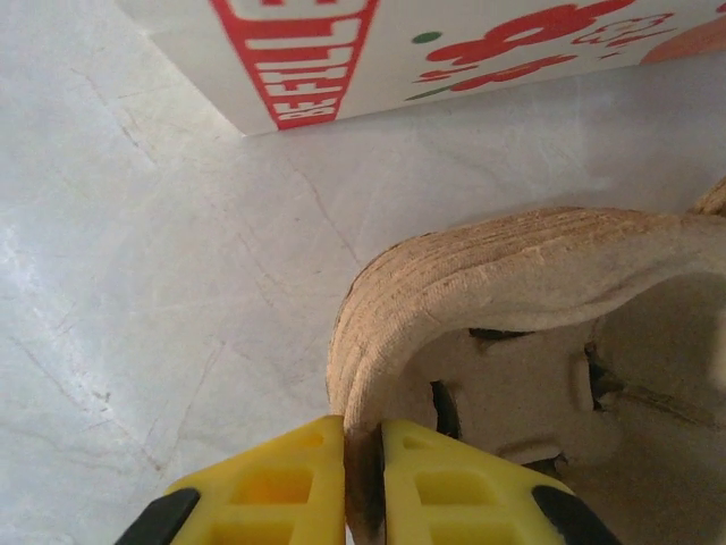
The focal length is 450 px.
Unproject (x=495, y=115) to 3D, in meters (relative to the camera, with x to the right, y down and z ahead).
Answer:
(0.051, -0.059, 0.166)

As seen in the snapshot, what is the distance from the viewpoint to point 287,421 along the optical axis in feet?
0.58

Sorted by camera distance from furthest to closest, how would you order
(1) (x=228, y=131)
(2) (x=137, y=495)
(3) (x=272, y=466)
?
1. (2) (x=137, y=495)
2. (1) (x=228, y=131)
3. (3) (x=272, y=466)

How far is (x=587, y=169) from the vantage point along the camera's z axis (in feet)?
0.57

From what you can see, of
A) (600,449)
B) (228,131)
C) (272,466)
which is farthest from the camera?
(228,131)

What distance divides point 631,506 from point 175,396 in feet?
0.51

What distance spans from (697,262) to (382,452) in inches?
2.66

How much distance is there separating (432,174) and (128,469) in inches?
6.50

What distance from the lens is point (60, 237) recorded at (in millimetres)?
157

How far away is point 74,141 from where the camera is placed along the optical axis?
0.500 feet

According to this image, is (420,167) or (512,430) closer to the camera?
(512,430)

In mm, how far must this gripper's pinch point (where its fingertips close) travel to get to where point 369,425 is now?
13

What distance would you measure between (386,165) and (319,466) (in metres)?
0.12

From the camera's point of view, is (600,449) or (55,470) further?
(55,470)

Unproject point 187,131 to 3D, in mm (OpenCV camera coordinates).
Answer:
(-60, -50, 156)

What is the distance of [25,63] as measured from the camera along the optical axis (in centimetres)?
14.7

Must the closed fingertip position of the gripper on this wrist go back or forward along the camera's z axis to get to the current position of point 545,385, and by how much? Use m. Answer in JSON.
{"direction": "forward", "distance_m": 0.039}

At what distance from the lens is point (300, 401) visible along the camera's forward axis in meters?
0.18

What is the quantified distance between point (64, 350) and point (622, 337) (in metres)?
0.19

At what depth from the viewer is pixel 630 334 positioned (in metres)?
0.12

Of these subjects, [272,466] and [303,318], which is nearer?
[272,466]

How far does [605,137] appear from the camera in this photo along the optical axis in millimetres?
172

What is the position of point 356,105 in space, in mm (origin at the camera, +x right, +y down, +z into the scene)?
(0, -53, 140)

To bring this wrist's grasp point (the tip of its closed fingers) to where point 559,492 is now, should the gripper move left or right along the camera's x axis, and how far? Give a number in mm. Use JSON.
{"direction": "right", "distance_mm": 27}

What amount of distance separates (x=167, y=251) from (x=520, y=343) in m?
0.12

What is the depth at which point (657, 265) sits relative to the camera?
79 mm

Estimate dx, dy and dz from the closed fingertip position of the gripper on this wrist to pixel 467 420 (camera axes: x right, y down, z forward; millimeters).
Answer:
(31, 9, 40)
